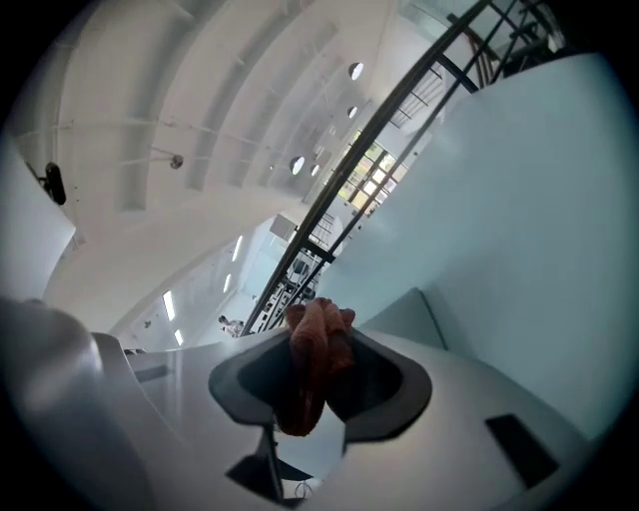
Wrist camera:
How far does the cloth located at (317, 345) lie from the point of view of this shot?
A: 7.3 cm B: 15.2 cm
A
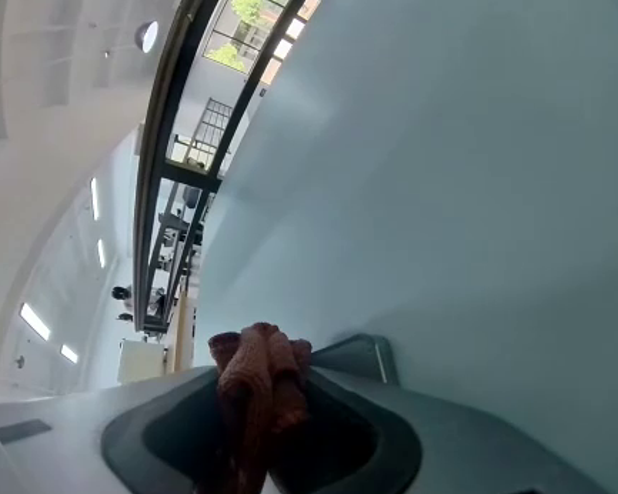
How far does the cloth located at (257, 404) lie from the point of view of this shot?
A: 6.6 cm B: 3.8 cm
A
